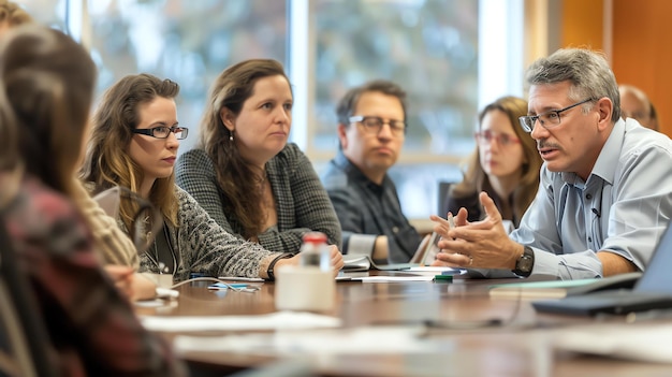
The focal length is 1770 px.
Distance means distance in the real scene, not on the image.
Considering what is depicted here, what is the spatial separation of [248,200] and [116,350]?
14.4 ft

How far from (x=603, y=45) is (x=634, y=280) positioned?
29.7 ft

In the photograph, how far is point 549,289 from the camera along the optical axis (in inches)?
157

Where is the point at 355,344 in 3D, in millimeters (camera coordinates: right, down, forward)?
(29, 230, 2611)

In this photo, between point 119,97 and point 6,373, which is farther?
point 119,97

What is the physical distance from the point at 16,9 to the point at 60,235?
2.51m

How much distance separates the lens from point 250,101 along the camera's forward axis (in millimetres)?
7052

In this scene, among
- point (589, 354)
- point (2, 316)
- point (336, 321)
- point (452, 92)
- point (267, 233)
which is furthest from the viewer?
point (452, 92)

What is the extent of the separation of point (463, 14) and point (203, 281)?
725 centimetres

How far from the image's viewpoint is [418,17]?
11.6 m

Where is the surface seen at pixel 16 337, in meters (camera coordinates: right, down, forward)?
(-0.37, 0.17, 2.05)

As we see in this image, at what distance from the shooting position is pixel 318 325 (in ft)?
9.91

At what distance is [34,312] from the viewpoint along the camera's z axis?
2.05 m

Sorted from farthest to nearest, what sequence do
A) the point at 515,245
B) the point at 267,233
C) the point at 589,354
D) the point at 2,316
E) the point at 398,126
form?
the point at 398,126, the point at 267,233, the point at 515,245, the point at 589,354, the point at 2,316

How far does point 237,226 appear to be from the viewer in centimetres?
648

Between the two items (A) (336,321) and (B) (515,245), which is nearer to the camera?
(A) (336,321)

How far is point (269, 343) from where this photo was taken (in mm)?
2648

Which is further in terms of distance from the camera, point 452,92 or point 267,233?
point 452,92

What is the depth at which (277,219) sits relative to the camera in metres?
6.92

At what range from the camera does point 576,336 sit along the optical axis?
8.51 ft

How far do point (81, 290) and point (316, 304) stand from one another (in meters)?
1.18

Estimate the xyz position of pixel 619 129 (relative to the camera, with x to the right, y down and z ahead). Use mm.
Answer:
(924, -192, 5744)

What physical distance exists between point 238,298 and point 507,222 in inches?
135
